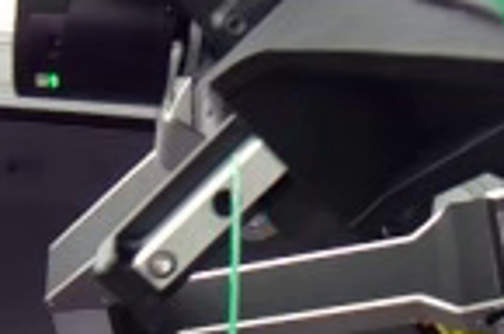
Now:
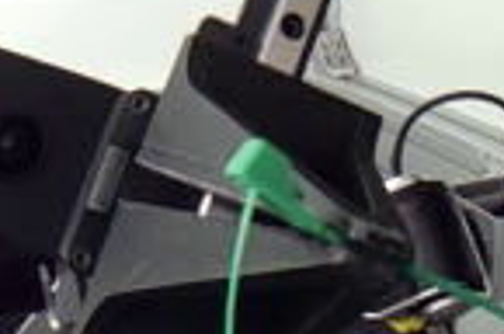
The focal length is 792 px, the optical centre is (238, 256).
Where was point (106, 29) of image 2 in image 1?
out of view
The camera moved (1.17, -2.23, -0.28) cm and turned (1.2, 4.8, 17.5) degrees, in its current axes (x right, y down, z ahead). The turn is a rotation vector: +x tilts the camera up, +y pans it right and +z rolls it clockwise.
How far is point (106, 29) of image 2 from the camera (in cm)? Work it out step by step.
Same point in image 1: out of view, so can't triangulate
Depth by eye ~ 75.8 cm
